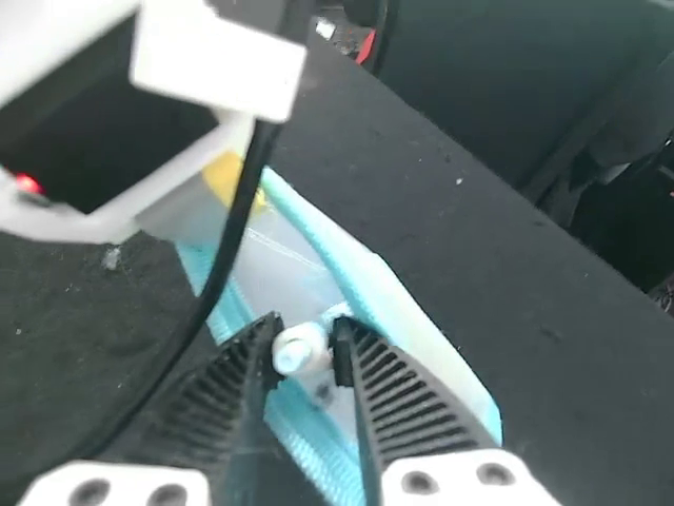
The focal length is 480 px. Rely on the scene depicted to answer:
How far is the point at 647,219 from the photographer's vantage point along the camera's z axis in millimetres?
1351

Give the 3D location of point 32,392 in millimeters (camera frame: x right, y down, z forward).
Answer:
(-139, 67, 223)

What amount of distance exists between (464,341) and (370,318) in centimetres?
22.2

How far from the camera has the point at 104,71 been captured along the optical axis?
0.071 m

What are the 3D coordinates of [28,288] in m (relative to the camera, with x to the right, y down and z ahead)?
(-0.161, 0.021, 0.256)

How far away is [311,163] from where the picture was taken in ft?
1.304

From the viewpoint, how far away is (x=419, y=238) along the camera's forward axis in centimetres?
37.7

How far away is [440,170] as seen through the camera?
1.473 ft

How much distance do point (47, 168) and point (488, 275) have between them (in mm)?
342

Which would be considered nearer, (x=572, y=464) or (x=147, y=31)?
(x=147, y=31)

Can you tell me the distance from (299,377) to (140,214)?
0.056m

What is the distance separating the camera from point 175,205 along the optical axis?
0.103m

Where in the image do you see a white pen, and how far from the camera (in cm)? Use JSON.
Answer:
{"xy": [299, 351], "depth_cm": 11.6}

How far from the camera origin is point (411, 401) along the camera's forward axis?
93 mm

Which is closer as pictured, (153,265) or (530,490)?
(530,490)

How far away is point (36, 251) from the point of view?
0.272 metres

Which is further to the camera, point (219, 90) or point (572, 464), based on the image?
point (572, 464)

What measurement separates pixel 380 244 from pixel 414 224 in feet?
0.142
